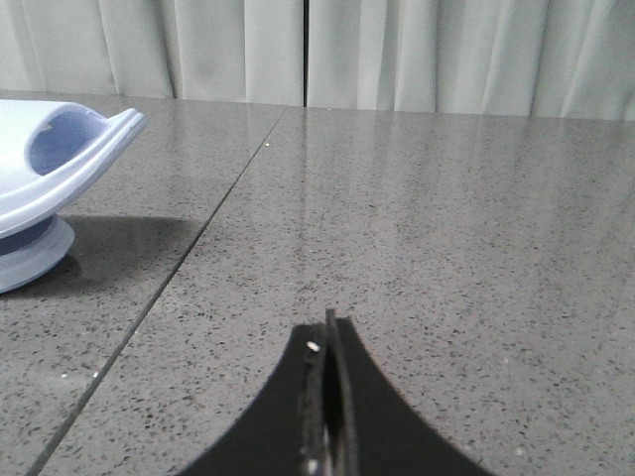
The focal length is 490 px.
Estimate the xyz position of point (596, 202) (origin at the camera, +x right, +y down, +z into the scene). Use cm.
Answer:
(24.3, -2.0, 42.4)

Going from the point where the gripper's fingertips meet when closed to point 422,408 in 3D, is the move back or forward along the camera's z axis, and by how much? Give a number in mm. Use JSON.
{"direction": "forward", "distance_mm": 95}

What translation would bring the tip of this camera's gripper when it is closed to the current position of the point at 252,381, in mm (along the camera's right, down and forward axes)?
(-31, 38, 106)

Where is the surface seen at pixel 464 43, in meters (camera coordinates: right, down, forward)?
(0.207, -0.253, 0.678)

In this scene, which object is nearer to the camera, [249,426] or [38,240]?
[249,426]

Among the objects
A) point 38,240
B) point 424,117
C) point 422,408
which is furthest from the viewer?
point 424,117

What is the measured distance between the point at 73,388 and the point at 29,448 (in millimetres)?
32

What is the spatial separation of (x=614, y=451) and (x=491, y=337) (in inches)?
2.91

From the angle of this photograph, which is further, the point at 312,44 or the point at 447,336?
the point at 312,44

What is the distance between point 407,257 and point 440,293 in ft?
0.143

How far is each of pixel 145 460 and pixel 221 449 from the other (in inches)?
5.53

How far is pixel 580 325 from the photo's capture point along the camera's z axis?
267 millimetres

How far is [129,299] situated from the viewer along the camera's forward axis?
0.908ft

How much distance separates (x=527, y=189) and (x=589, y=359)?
237 mm

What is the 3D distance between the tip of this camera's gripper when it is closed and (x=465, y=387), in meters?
0.131

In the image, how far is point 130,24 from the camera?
0.700 meters

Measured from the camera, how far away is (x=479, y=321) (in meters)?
0.268

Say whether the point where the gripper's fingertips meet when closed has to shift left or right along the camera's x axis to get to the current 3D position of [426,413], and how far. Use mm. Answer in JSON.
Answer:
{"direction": "right", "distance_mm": 44}

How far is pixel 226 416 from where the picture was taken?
20.4cm

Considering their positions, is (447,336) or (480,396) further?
(447,336)

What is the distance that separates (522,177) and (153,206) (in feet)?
1.132

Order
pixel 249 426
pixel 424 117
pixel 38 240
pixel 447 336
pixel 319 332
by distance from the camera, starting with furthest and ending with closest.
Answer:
1. pixel 424 117
2. pixel 38 240
3. pixel 447 336
4. pixel 319 332
5. pixel 249 426

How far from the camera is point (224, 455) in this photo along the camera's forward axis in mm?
66

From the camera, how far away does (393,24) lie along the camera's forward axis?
0.672 metres

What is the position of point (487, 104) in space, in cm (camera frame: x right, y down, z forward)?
(24.8, -17.5, 70.4)

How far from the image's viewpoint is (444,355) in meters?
0.242

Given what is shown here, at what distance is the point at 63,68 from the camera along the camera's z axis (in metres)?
0.748
